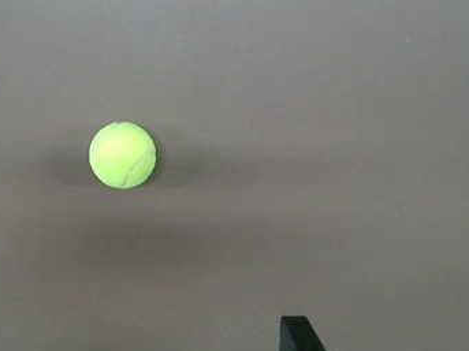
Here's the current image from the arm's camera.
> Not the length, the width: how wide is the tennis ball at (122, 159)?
Approximately 6.4 centimetres
